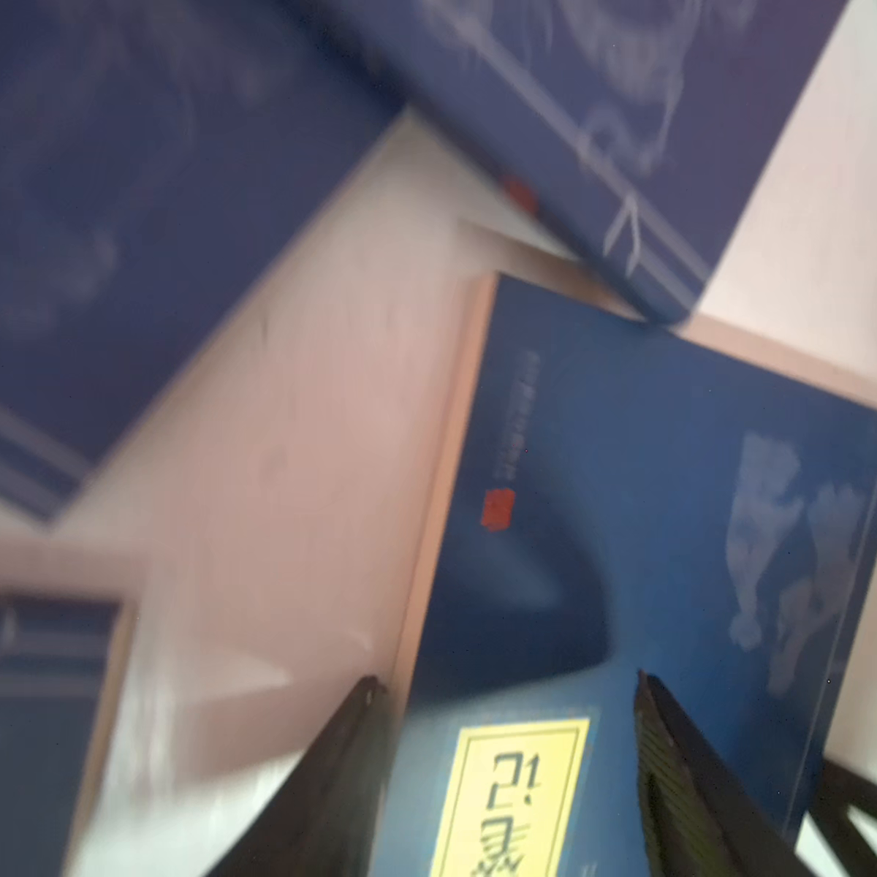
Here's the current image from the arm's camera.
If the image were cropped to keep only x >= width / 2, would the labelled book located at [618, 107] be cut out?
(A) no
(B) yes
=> A
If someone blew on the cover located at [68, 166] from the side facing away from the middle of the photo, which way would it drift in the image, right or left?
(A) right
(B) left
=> A
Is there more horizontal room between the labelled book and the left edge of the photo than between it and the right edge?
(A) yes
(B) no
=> A
